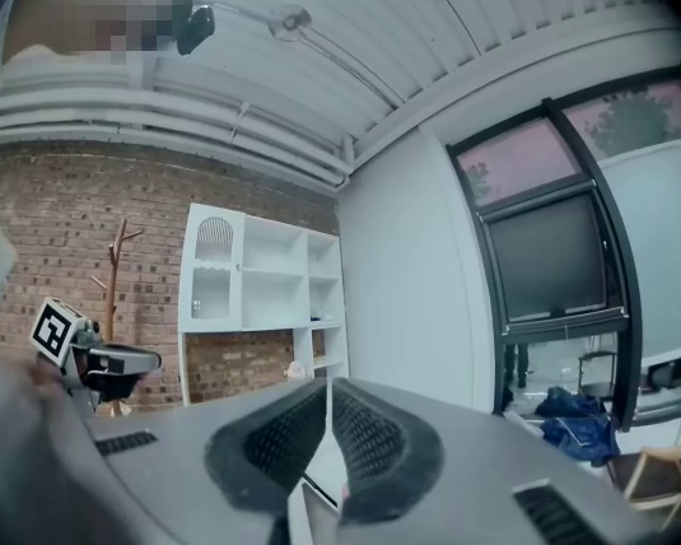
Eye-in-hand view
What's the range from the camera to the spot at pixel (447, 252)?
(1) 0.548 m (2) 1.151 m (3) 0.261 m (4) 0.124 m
(2)
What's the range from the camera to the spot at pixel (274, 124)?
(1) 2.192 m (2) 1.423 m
(2)
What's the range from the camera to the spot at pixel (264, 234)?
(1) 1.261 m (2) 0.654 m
(1)
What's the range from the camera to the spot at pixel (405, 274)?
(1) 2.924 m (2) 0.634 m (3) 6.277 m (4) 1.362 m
(4)
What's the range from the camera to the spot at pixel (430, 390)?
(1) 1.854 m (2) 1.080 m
(2)
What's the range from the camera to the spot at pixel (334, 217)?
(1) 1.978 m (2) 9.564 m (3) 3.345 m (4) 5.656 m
(1)
